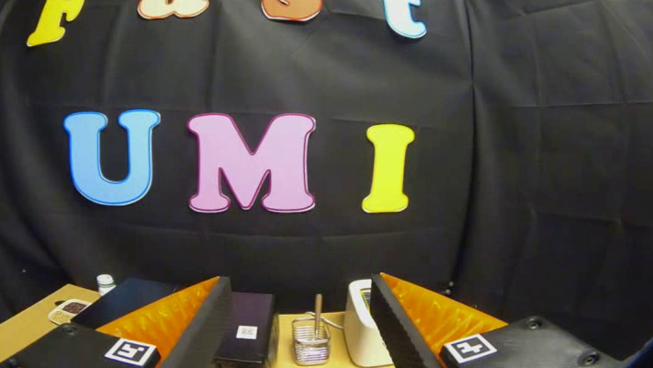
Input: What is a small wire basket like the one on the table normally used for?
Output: Holding or draining small items
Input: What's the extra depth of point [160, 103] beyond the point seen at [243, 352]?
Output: 38.5 cm
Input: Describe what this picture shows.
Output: A gripper with two orange fingers reaches toward a table holding dark boxes, a small wire basket and a white object, in front of a black cloth with colourful letters on it.
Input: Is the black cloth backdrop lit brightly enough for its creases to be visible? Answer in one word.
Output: Yes
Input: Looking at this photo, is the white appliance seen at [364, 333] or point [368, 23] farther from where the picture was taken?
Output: Point [368, 23]
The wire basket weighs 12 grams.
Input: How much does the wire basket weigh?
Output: The wire basket weighs 12 grams.
